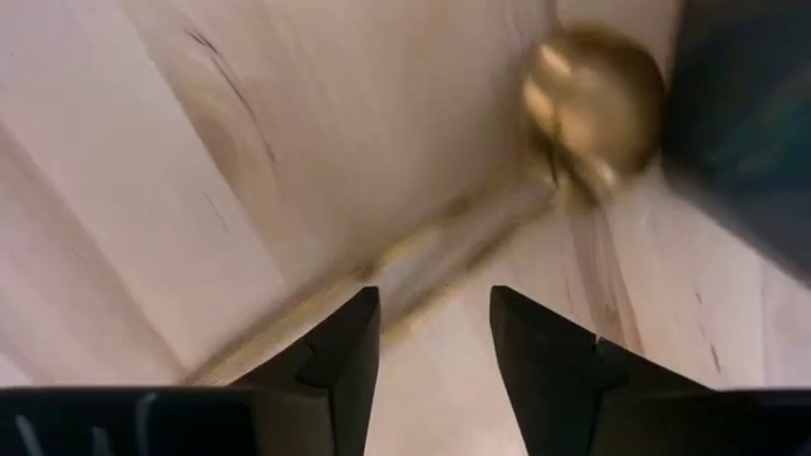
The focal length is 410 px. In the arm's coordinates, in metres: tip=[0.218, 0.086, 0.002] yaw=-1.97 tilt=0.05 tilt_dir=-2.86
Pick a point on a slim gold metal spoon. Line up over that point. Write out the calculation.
Slim gold metal spoon: at (593, 108)
Going straight down, the gripper lands at: (434, 269)
Gap right in the image ≈ 0.039 m
Gap up in the image ≈ 0.047 m
Image right, in the arm's axes = (cos(yaw), sin(yaw)) = (cos(-1.97), sin(-1.97)) = (-0.389, -0.921)
Image up, in the arm's axes = (-sin(yaw), cos(yaw)) = (0.921, -0.389)
Move = gap right × image right + gap up × image up = 0.039 × (-0.389, -0.921) + 0.047 × (0.921, -0.389) = (0.028, -0.054) m
Goal = tip + move = (0.218, 0.086) + (0.028, -0.054) = (0.246, 0.032) m
Length of the move = √(0.028² + (-0.054)²) = 0.061 m
Lined up before the move (within 0.02 m)? 0.061 ≥ 0.02, so no
